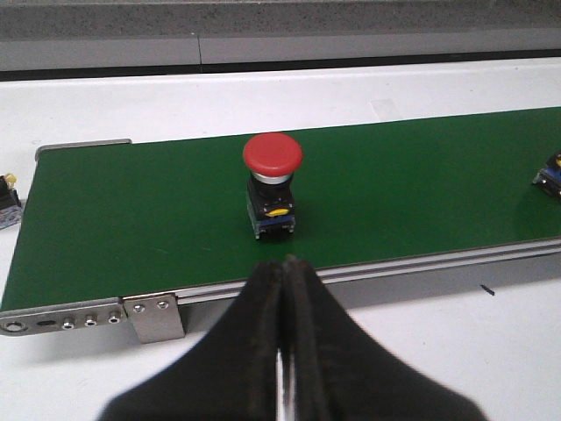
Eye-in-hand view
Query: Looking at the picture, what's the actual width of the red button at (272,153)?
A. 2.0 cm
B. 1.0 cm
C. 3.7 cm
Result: C
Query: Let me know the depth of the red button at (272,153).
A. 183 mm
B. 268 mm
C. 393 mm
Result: B
